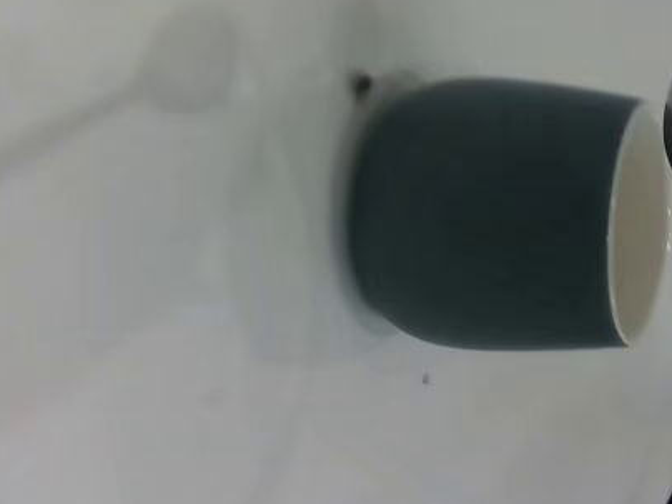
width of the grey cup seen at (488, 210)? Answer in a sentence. A grasp on the grey cup seen at (488, 210) requires a jaw opening of about 0.118 m.
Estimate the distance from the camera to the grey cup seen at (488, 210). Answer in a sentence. As far as I can tell, the grey cup seen at (488, 210) is 0.314 m from the camera.
